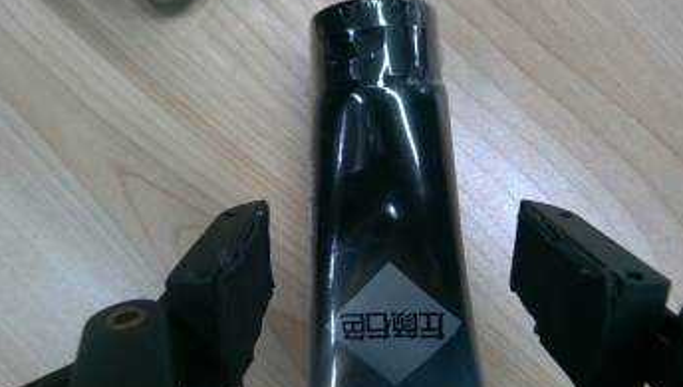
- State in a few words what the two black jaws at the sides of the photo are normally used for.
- Gripping and holding objects.
- What's the depth of point 662,20 in this frame? In mm, please. Format: JSON
- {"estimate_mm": 148}
- Please tell me the depth of point 473,245 as seen from the camera. In mm, please. Format: JSON
- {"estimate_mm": 146}
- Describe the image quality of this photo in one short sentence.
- The photo is somewhat grainy and soft, with bright reflections on the glossy surface.
- Determine whether the black tube seen at 386,257 is positioned at a distance of less than 70 millimeters from the camera. Format: JSON
- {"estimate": false}
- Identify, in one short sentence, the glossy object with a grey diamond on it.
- It is a dark squeeze tube with a cap, sealed in shiny plastic wrap.
- Depth estimate for point 243,268, please. In mm, please. Format: JSON
- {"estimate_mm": 80}
